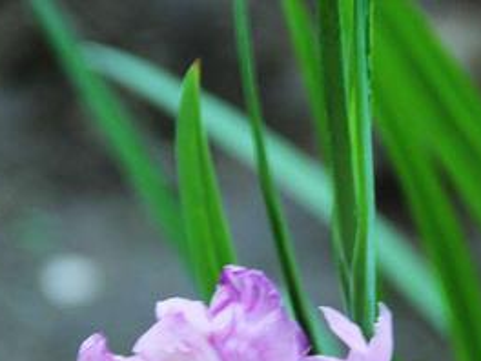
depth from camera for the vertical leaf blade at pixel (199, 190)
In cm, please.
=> 57.3 cm.
